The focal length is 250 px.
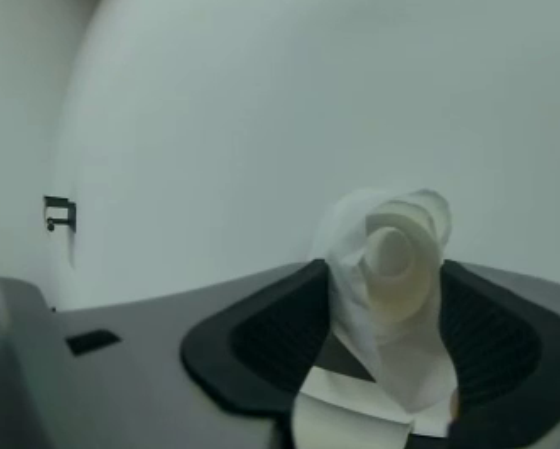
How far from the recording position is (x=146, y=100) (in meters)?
0.474

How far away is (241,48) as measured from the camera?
29.4cm

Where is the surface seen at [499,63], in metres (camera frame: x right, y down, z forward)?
(0.157, -0.113, 0.113)

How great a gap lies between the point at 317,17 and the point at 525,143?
0.245 meters

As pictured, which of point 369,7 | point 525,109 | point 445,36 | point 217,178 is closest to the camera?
point 525,109

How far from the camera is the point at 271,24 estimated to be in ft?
0.854

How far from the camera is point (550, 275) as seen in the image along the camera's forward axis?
4.60 inches

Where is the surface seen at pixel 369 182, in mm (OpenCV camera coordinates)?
(71, -32, 197)

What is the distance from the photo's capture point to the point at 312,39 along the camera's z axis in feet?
0.729

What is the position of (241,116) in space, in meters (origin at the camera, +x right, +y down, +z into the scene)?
(-0.051, -0.121, 0.291)

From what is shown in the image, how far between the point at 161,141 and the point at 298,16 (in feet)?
0.963

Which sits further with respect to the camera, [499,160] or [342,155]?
[342,155]

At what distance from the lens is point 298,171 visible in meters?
0.241

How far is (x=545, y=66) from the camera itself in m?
0.091

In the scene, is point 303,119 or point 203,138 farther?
point 203,138

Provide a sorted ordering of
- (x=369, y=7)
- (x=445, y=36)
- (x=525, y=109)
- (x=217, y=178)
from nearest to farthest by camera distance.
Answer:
(x=525, y=109) < (x=445, y=36) < (x=369, y=7) < (x=217, y=178)

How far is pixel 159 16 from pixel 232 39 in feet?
1.226

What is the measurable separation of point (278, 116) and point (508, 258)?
0.244 meters

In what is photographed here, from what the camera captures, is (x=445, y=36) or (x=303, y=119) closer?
(x=445, y=36)

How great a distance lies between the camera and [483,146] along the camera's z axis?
13.5 cm

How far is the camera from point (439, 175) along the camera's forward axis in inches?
6.29

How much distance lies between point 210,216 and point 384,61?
10.28 inches

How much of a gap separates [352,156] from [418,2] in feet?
0.525
